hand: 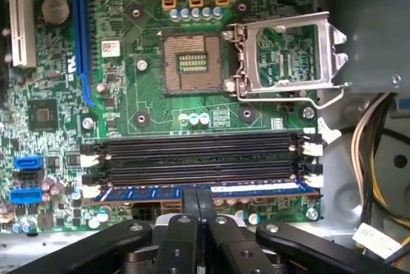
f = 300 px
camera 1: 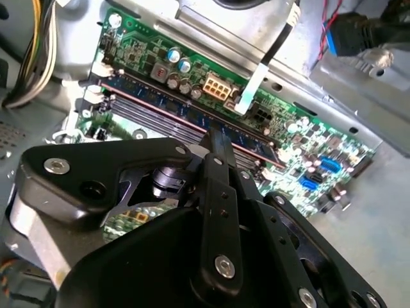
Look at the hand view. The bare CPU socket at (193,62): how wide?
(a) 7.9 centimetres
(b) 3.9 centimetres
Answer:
(b)
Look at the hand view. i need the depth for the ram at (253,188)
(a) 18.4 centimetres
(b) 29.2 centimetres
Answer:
(a)
